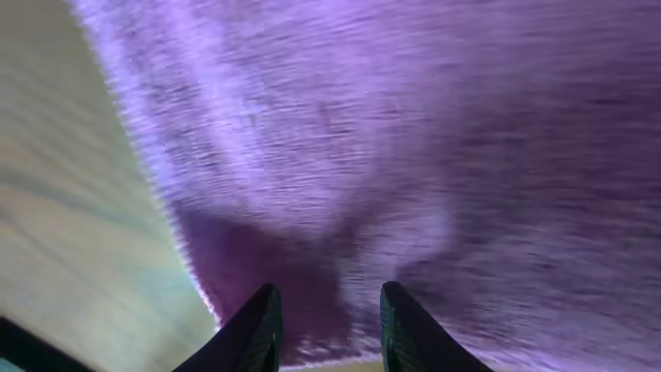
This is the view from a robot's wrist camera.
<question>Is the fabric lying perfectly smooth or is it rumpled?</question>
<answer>Rumpled</answer>
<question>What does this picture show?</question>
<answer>A blurry close-up of a purple cloth spread over a pale surface, with two black gripper fingers at the bottom edge.</answer>
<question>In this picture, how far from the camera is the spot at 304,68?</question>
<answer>The spot at 304,68 sits about 7.5 centimetres away.</answer>
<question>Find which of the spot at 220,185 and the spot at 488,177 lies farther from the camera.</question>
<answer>Looks like the spot at 220,185.</answer>
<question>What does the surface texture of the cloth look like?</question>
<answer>Soft and fuzzy</answer>
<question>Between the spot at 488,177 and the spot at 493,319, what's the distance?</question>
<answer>Looks like 4.6 centimetres.</answer>
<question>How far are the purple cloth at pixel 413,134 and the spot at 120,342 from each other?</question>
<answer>Close to 22.0 centimetres.</answer>
